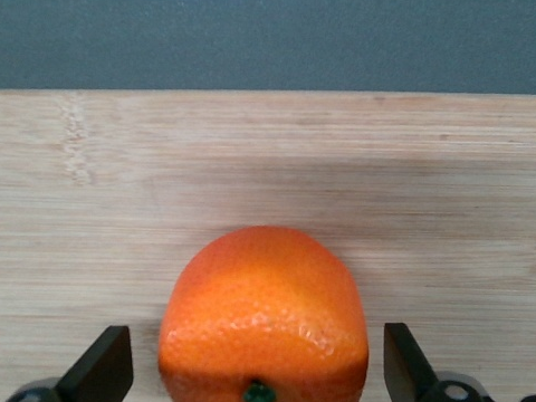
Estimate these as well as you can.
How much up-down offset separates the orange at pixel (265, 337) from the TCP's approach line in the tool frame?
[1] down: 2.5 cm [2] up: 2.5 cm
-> [2] up: 2.5 cm
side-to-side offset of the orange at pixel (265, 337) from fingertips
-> right: 0.4 cm
